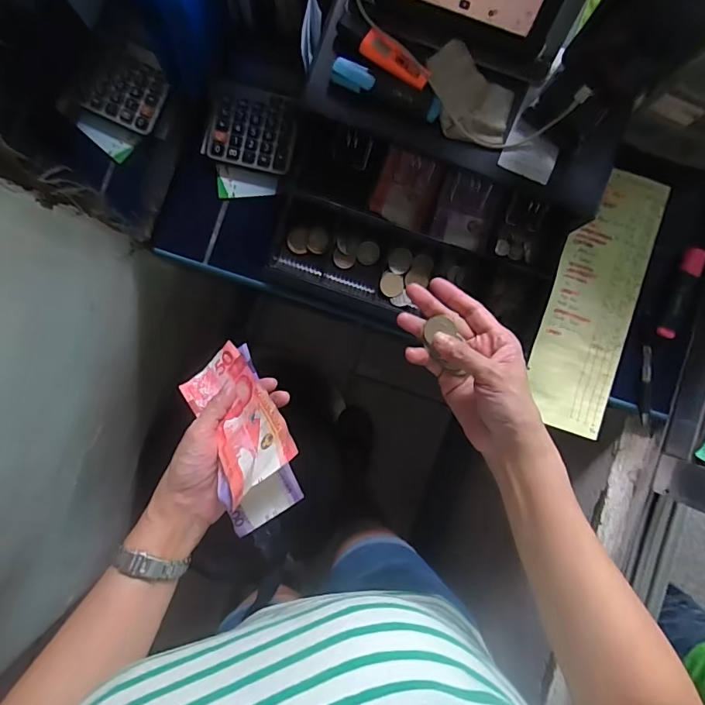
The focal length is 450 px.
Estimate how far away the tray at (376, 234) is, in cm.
51.6
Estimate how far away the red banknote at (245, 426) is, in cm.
37.6
